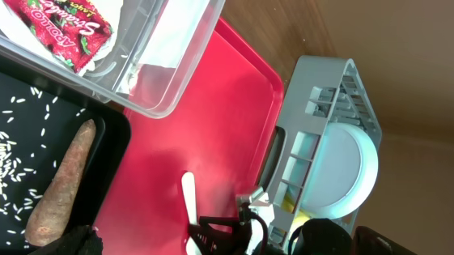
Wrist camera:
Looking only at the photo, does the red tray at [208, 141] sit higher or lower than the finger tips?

higher

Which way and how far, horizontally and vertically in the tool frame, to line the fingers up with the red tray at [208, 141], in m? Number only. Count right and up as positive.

-0.03, -0.10

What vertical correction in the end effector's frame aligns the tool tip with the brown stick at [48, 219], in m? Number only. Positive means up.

-0.09

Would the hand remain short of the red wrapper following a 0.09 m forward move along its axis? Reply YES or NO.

YES

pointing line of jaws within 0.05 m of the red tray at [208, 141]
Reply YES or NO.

NO

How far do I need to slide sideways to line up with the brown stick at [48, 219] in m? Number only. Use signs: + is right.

-0.16

